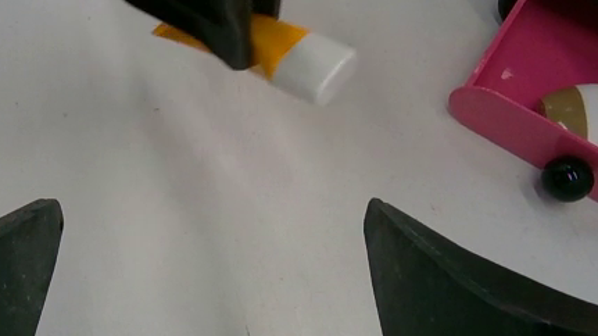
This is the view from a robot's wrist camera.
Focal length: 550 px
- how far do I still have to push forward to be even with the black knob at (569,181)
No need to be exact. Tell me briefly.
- Roughly 0.12 meters.
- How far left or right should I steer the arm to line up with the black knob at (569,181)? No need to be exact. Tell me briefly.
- Probably 0.22 meters right.
